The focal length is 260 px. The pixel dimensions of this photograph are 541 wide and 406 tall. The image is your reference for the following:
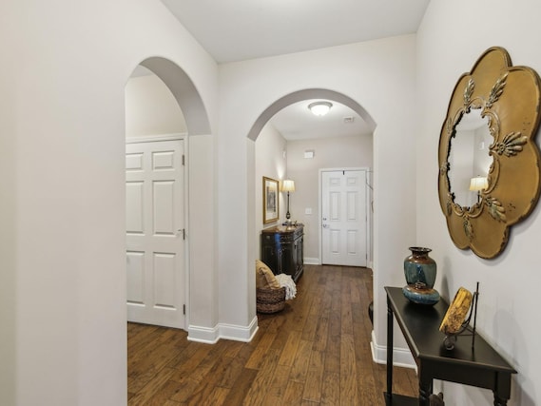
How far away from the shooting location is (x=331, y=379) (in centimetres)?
200

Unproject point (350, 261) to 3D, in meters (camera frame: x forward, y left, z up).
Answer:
(5.52, -1.70, -1.26)

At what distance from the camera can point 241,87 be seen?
2.60 metres

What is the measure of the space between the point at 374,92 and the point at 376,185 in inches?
31.9

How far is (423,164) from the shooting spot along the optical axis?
78.3 inches

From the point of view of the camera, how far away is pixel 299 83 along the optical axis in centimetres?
243

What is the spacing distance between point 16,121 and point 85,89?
36cm

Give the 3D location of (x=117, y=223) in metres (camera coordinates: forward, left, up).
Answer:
(1.46, 0.86, -0.12)

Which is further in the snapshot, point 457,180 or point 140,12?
point 140,12

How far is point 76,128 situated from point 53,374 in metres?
1.09

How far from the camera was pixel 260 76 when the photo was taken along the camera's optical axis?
254 cm

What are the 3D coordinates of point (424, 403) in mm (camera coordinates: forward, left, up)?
(1042, -620, -807)

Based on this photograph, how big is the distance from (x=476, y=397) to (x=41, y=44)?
2.44 m

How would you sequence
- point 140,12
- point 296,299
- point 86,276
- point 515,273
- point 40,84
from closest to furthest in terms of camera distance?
1. point 515,273
2. point 40,84
3. point 86,276
4. point 140,12
5. point 296,299

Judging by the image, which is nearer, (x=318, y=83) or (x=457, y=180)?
(x=457, y=180)

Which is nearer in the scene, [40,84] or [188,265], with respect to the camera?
[40,84]

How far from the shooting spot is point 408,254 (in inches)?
85.4

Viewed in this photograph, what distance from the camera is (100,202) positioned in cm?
136

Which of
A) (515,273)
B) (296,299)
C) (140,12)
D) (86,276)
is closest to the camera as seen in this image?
(515,273)

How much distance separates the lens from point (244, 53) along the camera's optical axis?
2.49m

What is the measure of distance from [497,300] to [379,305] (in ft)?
4.33

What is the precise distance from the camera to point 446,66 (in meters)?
1.55

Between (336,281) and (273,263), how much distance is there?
47.5 inches
